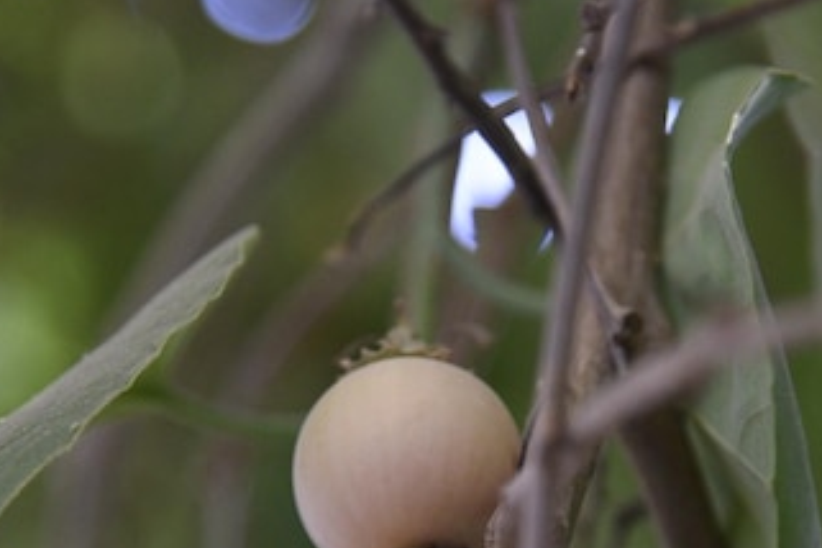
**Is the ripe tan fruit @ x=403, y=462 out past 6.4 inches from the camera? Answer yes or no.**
Yes

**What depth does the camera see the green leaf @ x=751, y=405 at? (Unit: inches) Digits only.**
10.7

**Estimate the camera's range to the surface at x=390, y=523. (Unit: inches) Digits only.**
10.8

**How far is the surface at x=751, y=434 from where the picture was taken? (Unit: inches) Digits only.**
10.7

